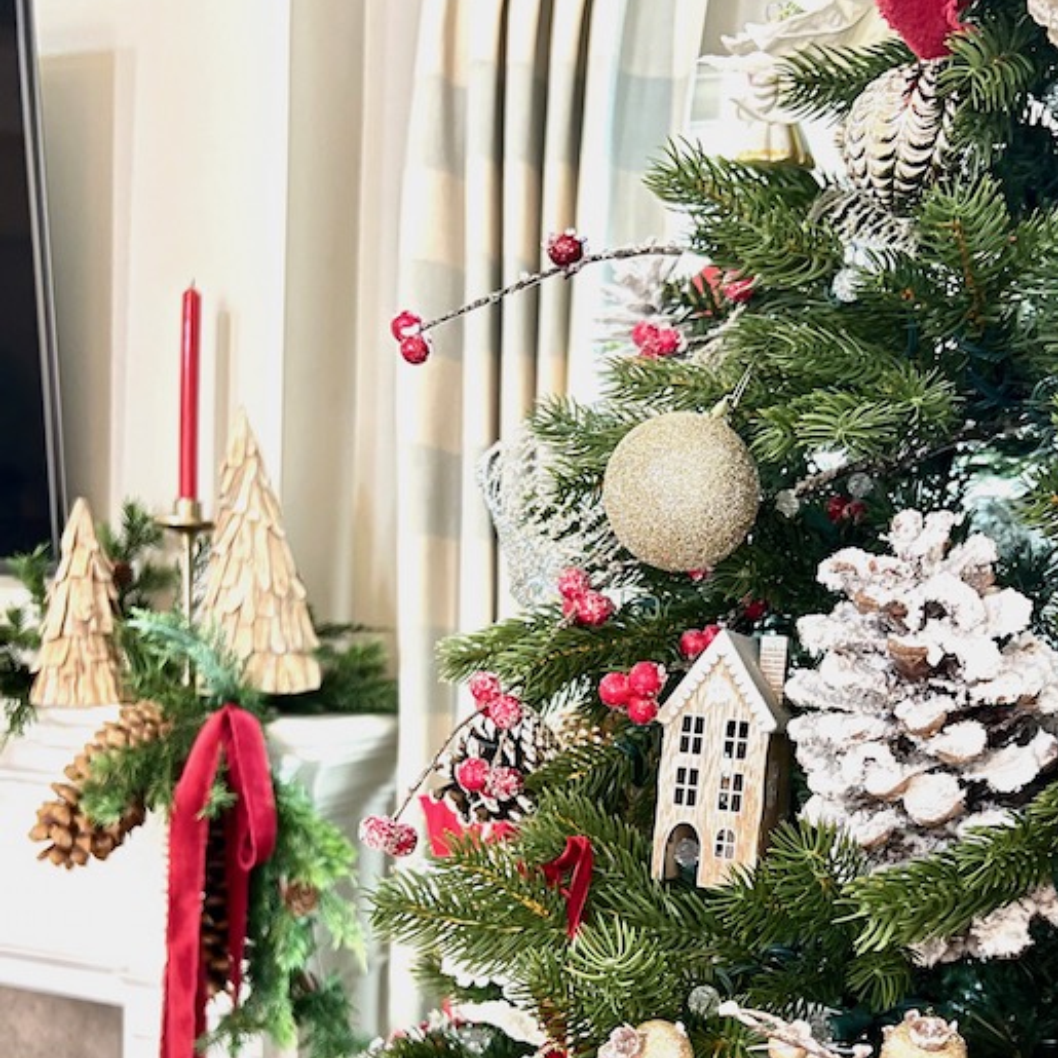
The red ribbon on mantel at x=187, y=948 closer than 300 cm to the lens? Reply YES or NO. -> YES
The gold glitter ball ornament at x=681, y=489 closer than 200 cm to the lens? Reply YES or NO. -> YES
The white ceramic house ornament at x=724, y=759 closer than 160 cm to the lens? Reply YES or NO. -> YES
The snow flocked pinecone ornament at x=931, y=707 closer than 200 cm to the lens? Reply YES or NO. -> YES
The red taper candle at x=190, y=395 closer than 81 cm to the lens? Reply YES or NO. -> NO
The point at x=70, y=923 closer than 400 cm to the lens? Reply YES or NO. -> YES
